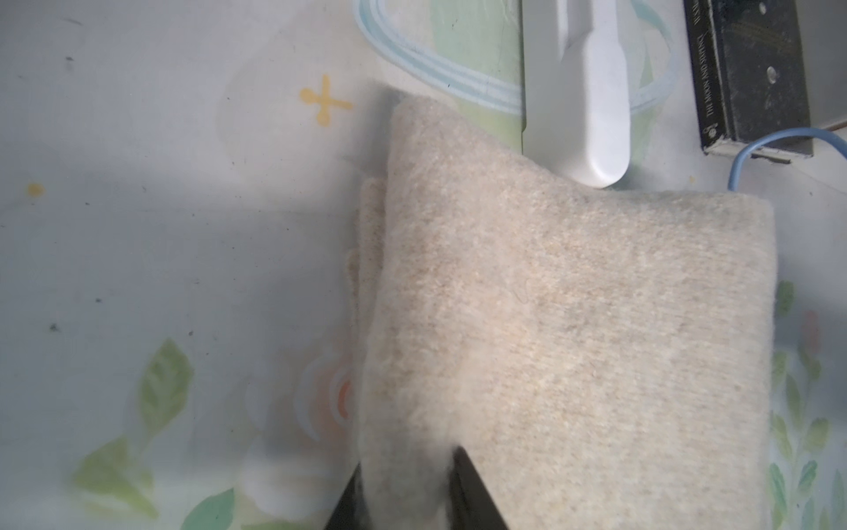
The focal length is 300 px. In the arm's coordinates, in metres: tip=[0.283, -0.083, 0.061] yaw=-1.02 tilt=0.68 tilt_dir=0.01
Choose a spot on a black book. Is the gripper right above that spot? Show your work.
Black book: at (751, 98)
Spot straight below the gripper: (374, 407)
Error right in the picture ≈ 0.316 m
Error up in the picture ≈ 0.211 m
Picture right, in the arm's axes = (cos(yaw), sin(yaw)) = (cos(-1.02), sin(-1.02)) = (0.523, -0.852)
Picture up, in the arm's axes = (-sin(yaw), cos(yaw)) = (0.852, 0.523)
Move = error right × picture right + error up × picture up = 0.316 × (0.523, -0.852) + 0.211 × (0.852, 0.523) = (0.345, -0.159) m
Target = tip + move = (0.283, -0.083) + (0.345, -0.159) = (0.628, -0.242) m
Length of the move = √(0.345² + (-0.159)²) = 0.380 m
Lined up (within 0.02 m)? 0.380 ≥ 0.02, so no
